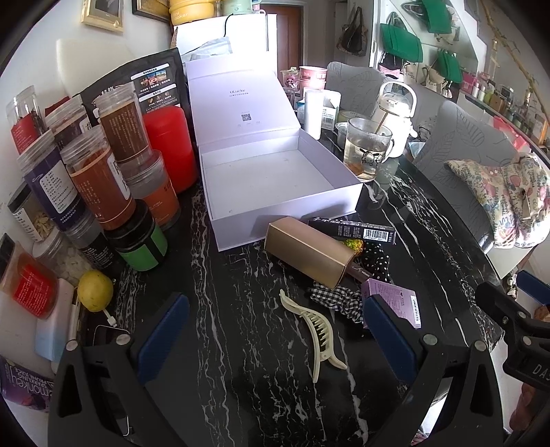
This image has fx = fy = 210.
distance from the spot at (265, 120) to the spot at (366, 276) (m):
0.358
the spot at (414, 219) observed depth (m):
0.318
sensor-to-spot at (166, 217) distance (m):
0.296
farther one between the spot at (366, 276) and the spot at (113, 162):
spot at (366, 276)
